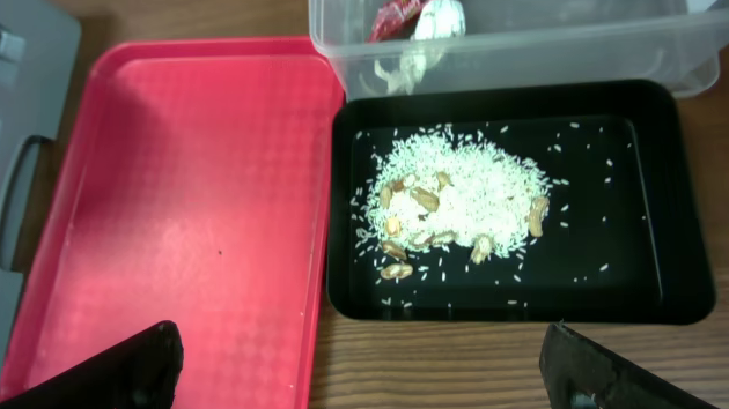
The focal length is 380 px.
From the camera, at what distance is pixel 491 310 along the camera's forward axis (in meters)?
0.306

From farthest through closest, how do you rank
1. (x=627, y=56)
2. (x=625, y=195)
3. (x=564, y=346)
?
(x=625, y=195)
(x=627, y=56)
(x=564, y=346)

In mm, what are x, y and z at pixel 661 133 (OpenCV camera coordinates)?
(237, -57, 298)

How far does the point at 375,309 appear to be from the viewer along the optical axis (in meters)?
0.320

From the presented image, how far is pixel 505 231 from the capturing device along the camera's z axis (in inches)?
12.49

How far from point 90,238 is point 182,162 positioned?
12.3 centimetres

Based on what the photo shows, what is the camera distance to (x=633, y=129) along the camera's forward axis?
1.062 feet

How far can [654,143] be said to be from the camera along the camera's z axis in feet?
0.999

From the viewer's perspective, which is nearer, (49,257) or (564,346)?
(564,346)

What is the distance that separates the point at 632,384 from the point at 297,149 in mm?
336

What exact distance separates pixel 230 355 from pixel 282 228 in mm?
121

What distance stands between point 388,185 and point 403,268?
3.00 inches

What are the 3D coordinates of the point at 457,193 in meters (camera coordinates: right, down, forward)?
(0.082, -0.010, 0.331)

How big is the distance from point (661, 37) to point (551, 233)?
6.18 inches

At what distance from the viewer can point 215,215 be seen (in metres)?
0.366

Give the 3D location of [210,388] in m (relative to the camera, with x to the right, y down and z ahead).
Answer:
(-0.136, 0.162, 0.327)

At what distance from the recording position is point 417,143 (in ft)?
1.151

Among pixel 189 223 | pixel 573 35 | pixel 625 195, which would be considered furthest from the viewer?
pixel 189 223

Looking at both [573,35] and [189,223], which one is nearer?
[573,35]

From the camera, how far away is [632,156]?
319 millimetres

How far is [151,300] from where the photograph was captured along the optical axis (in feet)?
1.166

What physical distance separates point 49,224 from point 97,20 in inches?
10.40

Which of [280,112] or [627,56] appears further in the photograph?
[280,112]
